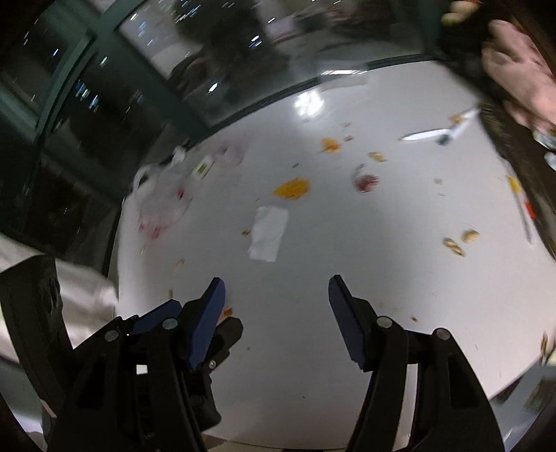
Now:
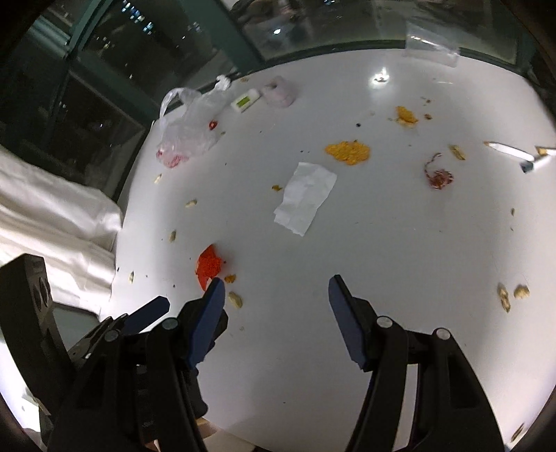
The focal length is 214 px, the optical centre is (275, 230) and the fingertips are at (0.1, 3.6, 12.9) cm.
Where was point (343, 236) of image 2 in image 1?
[305, 252]
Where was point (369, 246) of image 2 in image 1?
[327, 253]
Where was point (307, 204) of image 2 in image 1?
[271, 237]
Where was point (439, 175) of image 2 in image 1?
[367, 181]
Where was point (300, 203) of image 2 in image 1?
[266, 238]
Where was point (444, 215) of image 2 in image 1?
[378, 209]
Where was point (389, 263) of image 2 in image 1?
[346, 260]
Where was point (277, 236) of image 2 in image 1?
[255, 268]
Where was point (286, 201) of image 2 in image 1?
[255, 239]
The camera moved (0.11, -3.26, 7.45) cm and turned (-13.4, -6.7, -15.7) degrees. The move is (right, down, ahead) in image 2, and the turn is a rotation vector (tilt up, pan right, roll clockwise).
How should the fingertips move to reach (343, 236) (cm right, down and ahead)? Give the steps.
Match in image 1: (305, 252)
Lens distortion: small
Without the rotation = (305, 252) rotated by (13.4, 6.7, 15.7) degrees = (330, 213)
Parallax in y = 213 − 236 = -23 px
Pixels from centre = 213 − 230 = -17 px
Depth = (focal length × move down − pixels from centre × move ahead) ÷ parallax = (214 × (-3.26) − (-17) × 7.45) ÷ (-23) = (-697.64 − (-126.65)) ÷ (-23) = -570.99 ÷ (-23) = 24.8 cm
Right of the camera ≈ 8.2 cm
Down from the camera ≈ 0.7 cm
From the fingertips = (right, down, depth) − fingertips = (8.2, 0.7, 24.8) − (0.1, 3.6, 12.9) = (8.1, -2.9, 11.9) cm
Between the fingers? no
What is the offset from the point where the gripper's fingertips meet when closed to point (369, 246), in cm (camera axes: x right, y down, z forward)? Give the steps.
Match in image 1: (327, 253)
Lens distortion: small
Without the rotation = (327, 253) rotated by (13.4, 6.7, 15.7) degrees = (352, 220)
Parallax in y = 220 − 246 = -26 px
Pixels from centre = 220 − 230 = -10 px
Depth = (focal length × move down − pixels from centre × move ahead) ÷ parallax = (214 × (-3.26) − (-10) × 7.45) ÷ (-26) = (-697.64 − (-74.5)) ÷ (-26) = -623.14 ÷ (-26) = 24.0 cm
Right of the camera ≈ 11.3 cm
Down from the camera ≈ 2.0 cm
From the fingertips = (right, down, depth) − fingertips = (11.3, 2.0, 24.0) − (0.1, 3.6, 12.9) = (11.2, -1.6, 11.1) cm
Between the fingers? no
